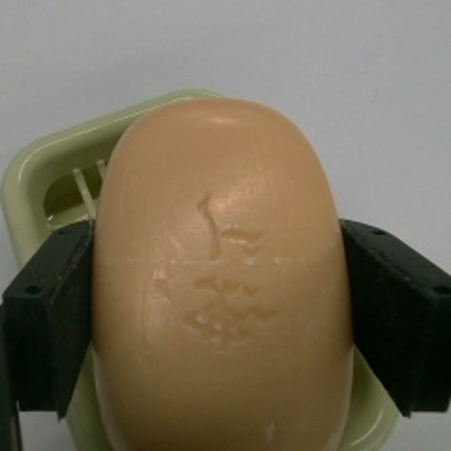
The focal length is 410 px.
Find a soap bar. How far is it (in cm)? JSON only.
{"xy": [224, 335], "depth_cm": 7.1}
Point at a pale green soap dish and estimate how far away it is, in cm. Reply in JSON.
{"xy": [57, 168], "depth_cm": 13.5}
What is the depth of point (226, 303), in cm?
7.3
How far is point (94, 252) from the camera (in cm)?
8.4
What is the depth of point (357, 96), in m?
0.179
